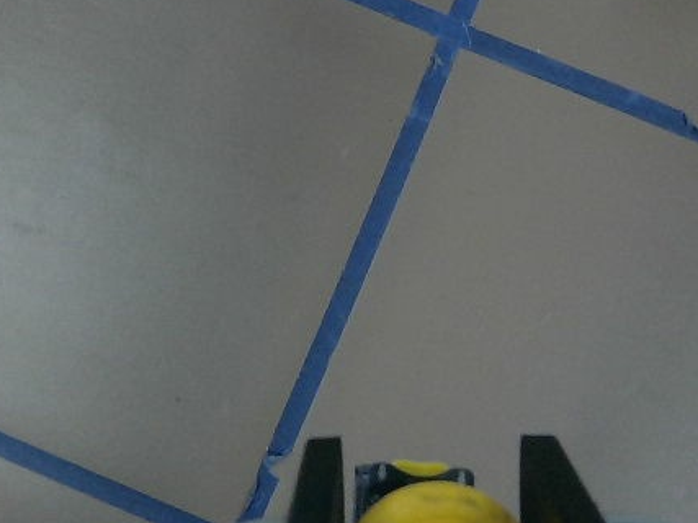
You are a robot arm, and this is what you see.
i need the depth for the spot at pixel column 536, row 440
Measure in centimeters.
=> approx. 15.6 centimeters
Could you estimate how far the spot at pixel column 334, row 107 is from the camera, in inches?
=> approx. 12.7 inches
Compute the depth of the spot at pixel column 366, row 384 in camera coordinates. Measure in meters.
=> approx. 0.332 meters
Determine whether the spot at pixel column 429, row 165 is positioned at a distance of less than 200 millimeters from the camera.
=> no
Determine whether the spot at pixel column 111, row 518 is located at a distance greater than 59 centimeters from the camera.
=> no
